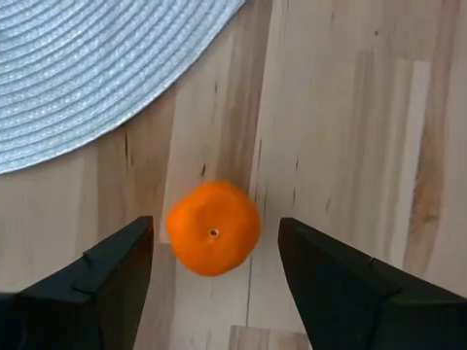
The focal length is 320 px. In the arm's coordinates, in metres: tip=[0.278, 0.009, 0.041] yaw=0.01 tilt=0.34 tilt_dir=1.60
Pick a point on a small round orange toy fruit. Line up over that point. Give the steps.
Small round orange toy fruit: at (214, 222)
Where the gripper would land: (218, 221)
Gap right in the picture ≈ -0.002 m
Gap up in the picture ≈ 0.000 m
Picture right, in the arm's axes = (cos(yaw), sin(yaw)) = (cos(0.01), sin(0.01)) = (1.000, 0.010)
Picture up, in the arm's axes = (-sin(yaw), cos(yaw)) = (-0.010, 1.000)
Move = gap right × picture right + gap up × picture up = -0.002 × (1.000, 0.010) + 0.000 × (-0.010, 1.000) = (-0.002, 0.000) m
Target = tip + move = (0.278, 0.009) + (-0.002, 0.000) = (0.276, 0.009) m
Distance to move = √((-0.002)² + 0.000²) = 0.002 m
Lined up already (within 0.02 m)? 0.002 < 0.02, so yes
